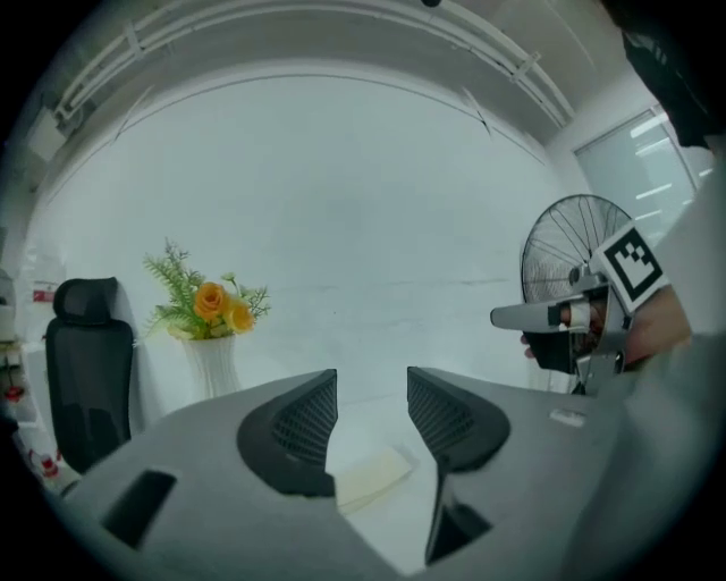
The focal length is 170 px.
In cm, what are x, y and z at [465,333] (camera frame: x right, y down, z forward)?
(33.0, 14.5, 51.1)

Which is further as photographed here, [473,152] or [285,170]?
[473,152]

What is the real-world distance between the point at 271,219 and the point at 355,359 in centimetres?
43.7

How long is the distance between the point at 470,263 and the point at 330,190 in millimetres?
519

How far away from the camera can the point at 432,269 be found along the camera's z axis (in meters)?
0.504

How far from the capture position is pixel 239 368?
0.357 meters

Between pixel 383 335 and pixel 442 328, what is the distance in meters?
0.192

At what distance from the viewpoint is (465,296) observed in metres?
0.524

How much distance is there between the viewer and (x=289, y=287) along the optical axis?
1.338 ft

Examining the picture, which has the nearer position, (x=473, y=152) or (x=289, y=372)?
(x=289, y=372)

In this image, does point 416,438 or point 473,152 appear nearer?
point 416,438

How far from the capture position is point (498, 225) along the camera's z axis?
0.611m

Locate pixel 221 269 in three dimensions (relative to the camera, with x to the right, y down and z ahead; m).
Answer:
(-0.377, -0.052, 0.370)

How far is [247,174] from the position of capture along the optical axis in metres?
0.405

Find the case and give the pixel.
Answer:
(371, 473)

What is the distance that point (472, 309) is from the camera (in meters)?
0.526

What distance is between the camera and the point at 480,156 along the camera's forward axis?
0.655m

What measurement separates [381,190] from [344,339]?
0.461m
